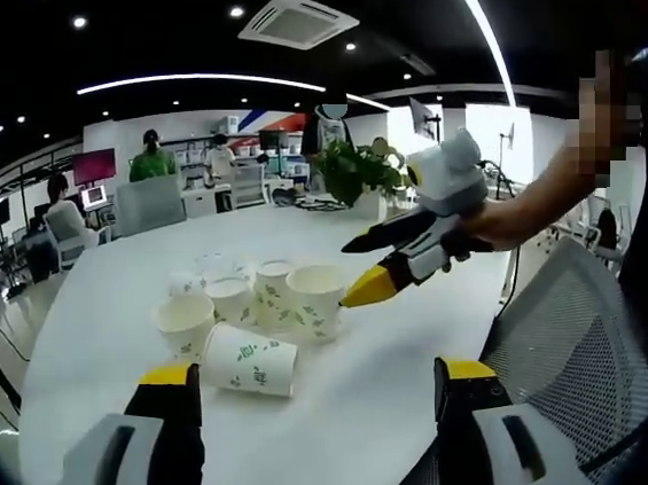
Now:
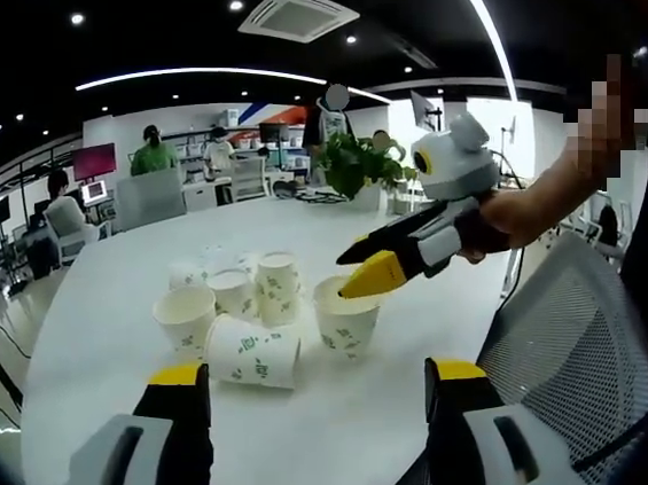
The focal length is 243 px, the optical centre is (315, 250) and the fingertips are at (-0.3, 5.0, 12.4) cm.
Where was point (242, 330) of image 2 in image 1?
[241, 338]
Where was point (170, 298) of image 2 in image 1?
[169, 306]
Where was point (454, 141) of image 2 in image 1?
[445, 162]
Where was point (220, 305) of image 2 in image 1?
[219, 313]
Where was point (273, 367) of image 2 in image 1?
[271, 375]
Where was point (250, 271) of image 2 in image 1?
[249, 279]
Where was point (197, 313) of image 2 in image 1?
[196, 321]
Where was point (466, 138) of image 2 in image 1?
[456, 159]
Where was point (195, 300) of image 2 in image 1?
[194, 308]
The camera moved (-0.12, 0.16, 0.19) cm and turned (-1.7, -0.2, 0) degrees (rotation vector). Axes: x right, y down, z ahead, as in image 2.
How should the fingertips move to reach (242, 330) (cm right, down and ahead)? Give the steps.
In image 1: (241, 338)
Lens distortion: small
Corrected for the turn = (241, 338) rotated by (1.7, 0.2, 0) degrees = (243, 330)
Disparity in x = 243 − 242 = 1 px, too small to triangulate
Depth by eye ≈ 21.5 cm
Right of the camera ≈ -7.0 cm
Down from the camera ≈ 7.7 cm
Offset = (right, down, depth) − fingertips = (-7.0, 7.7, 21.5) − (-0.3, 5.0, 12.4) = (-6.7, 2.7, 9.1) cm
Between the fingers? no
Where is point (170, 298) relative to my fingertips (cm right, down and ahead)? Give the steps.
In image 1: (169, 306)
Lens distortion: too large to triangulate
Depth by eye ≈ 23.4 cm
Right of the camera ≈ -16.3 cm
Down from the camera ≈ 5.4 cm
Offset = (right, down, depth) − fingertips = (-16.3, 5.4, 23.4) − (-0.3, 5.0, 12.4) = (-16.0, 0.4, 11.0) cm
Between the fingers? no
